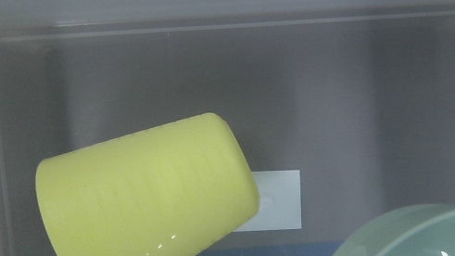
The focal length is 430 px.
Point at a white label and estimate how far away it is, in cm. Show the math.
Position in the image: (280, 212)
Edges: (267, 171), (269, 229)
Size in pixels = sqrt((269 - 267)^2 + (229 - 171)^2) = 58 px
Physical size ≈ 3.5 cm
Distance from the camera = focal length * physical size / size in pixels = 430 * 3.5 / 58 = 25.9 cm
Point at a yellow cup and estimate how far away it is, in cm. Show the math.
Position in the image: (134, 203)
Edges: (53, 244), (243, 159)
Size in pixels = sqrt((243 - 53)^2 + (244 - 159)^2) = 208 px
Physical size ≈ 8.2 cm
Distance from the camera = focal length * physical size / size in pixels = 430 * 8.2 / 208 = 17.0 cm
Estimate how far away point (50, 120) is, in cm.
24.2
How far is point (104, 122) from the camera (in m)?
0.24
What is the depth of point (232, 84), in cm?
24.9
